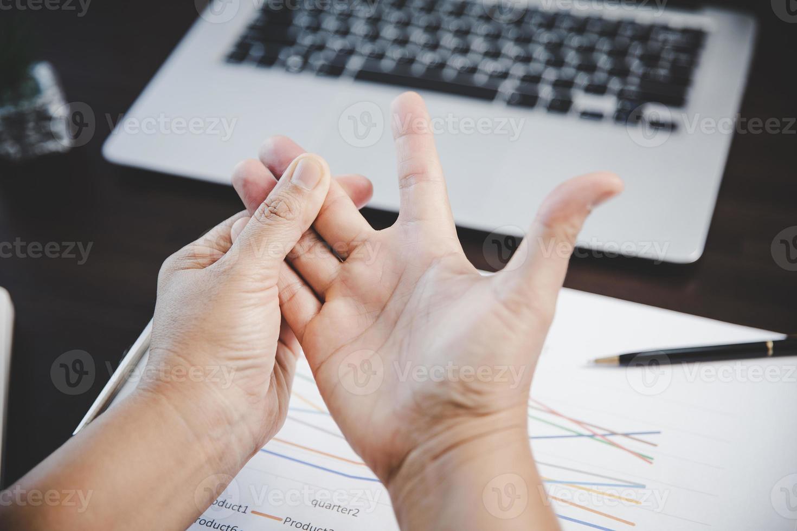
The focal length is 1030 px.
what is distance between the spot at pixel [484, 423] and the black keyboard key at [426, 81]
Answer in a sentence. The vector from the spot at pixel [484, 423] to the black keyboard key at [426, 81] has a length of 26.3 cm.
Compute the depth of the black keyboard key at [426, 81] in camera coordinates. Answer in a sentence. From the lens, the black keyboard key at [426, 81] is about 65.1 cm away.
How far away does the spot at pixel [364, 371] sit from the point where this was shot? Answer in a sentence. In camera coordinates, the spot at pixel [364, 371] has a depth of 51.0 cm.
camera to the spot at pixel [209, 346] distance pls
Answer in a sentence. In camera coordinates, the spot at pixel [209, 346] has a depth of 50.9 cm.
